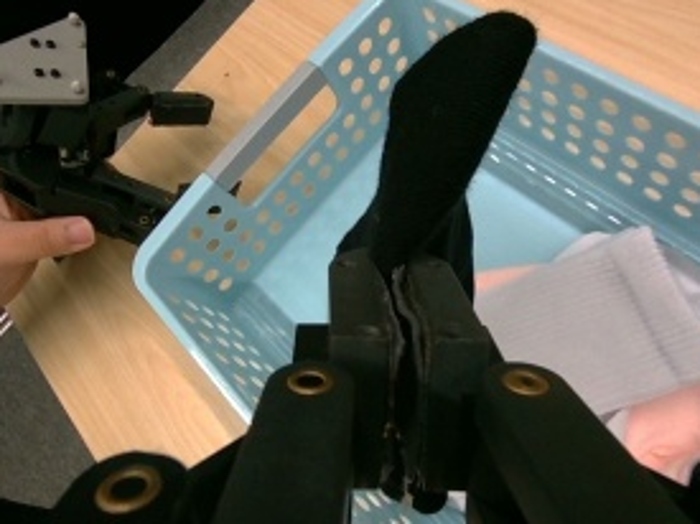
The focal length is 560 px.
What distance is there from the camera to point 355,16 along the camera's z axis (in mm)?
286

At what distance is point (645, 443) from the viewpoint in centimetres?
24.5

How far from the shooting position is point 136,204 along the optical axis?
312 millimetres

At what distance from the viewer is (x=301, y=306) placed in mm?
333

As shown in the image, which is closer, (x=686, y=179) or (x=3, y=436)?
(x=686, y=179)

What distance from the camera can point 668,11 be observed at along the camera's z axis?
321mm

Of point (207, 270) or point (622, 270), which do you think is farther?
point (207, 270)

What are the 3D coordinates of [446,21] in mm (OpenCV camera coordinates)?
(49, -123, 282)

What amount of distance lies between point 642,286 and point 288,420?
0.753 ft

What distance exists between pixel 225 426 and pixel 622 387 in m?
0.21

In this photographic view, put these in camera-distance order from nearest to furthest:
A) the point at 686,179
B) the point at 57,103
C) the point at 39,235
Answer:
1. the point at 686,179
2. the point at 57,103
3. the point at 39,235

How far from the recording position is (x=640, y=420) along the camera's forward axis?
245 millimetres

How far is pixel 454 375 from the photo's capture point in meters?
0.08

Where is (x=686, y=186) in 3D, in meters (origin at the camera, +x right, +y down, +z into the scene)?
(0.146, -0.033, 0.244)

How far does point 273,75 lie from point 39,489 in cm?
107.6

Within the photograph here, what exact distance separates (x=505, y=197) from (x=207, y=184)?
163 millimetres

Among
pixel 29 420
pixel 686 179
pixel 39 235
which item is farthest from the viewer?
pixel 29 420

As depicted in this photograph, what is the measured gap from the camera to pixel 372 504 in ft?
0.81

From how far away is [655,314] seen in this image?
0.24m

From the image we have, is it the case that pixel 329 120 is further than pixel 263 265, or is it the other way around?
pixel 263 265

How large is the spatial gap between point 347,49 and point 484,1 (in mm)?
134

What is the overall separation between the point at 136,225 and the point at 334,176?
12.0cm

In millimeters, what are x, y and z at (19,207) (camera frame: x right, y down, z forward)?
(-194, -32, 317)
